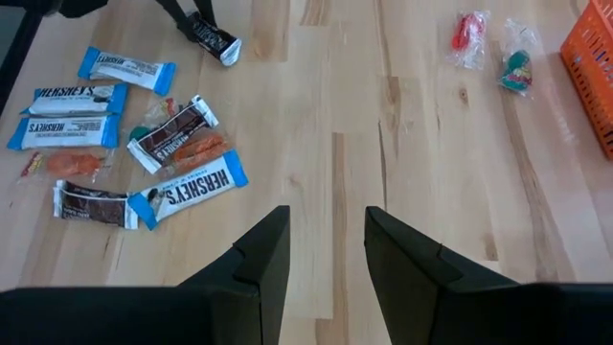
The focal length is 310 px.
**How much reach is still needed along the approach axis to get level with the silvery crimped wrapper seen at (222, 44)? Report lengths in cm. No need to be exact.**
23

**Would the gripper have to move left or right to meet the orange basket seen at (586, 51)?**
right

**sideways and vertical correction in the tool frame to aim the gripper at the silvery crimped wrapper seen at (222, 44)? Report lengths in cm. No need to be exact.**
9 to the left, 6 up

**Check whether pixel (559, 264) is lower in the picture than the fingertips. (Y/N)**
Y

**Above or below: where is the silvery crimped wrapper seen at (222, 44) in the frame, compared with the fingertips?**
above

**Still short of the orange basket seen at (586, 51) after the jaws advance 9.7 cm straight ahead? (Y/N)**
Y

